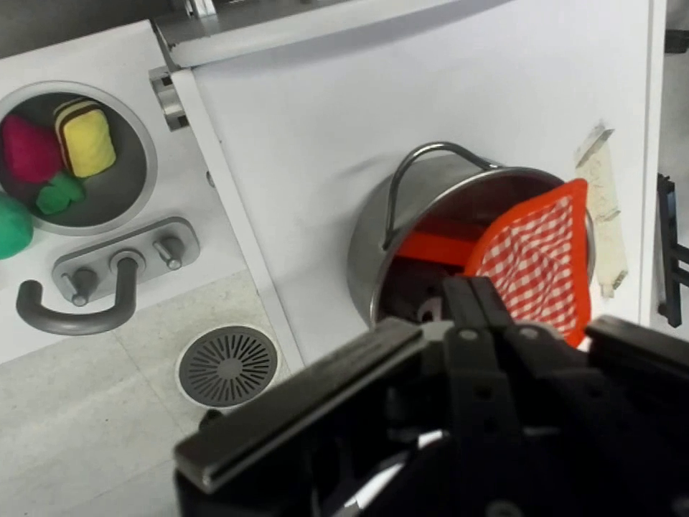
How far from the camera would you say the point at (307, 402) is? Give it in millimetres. 99mm
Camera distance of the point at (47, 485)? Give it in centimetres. 127.1cm
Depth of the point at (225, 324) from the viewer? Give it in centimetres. 122.6cm
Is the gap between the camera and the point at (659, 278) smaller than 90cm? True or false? false
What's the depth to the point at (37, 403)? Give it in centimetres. 118.3cm
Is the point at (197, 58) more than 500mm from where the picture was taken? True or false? false
